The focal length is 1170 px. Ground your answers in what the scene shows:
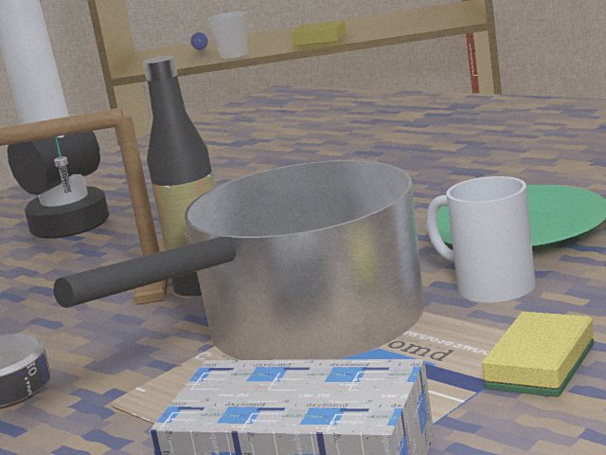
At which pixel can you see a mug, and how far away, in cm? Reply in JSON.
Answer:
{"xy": [487, 238], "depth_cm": 101.2}

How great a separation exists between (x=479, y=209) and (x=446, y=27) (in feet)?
4.842

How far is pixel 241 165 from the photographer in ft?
5.179

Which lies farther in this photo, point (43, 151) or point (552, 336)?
point (43, 151)

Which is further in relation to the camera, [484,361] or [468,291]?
[468,291]

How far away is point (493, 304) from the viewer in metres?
1.026

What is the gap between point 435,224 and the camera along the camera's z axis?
1088mm

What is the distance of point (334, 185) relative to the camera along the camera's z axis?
1113mm

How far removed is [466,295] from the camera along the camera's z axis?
1.046 metres

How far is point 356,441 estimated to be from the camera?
72.7 centimetres

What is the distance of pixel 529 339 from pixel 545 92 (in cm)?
246.7

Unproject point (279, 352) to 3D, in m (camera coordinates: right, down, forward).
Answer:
(-0.019, 0.103, 0.968)

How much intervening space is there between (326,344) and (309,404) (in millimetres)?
192

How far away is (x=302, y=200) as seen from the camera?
1.123 meters

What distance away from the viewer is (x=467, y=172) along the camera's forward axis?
1394 millimetres

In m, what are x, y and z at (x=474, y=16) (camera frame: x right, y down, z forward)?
(0.364, -0.446, 2.480)

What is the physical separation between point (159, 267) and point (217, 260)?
0.210 ft

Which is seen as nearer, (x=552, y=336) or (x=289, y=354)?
(x=552, y=336)

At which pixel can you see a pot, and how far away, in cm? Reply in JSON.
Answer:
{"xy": [293, 274], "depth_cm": 93.9}
